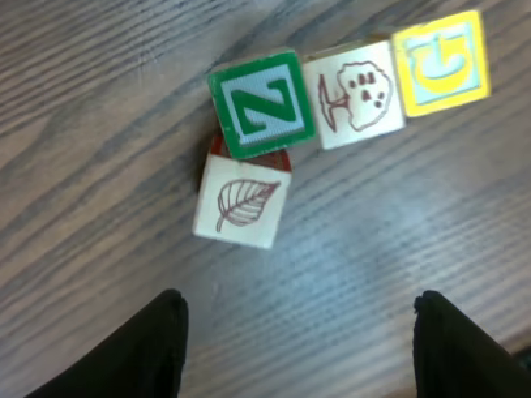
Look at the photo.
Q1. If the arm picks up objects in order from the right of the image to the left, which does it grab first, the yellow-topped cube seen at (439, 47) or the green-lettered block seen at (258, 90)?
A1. the yellow-topped cube

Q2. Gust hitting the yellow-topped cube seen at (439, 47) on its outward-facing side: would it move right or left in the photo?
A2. left

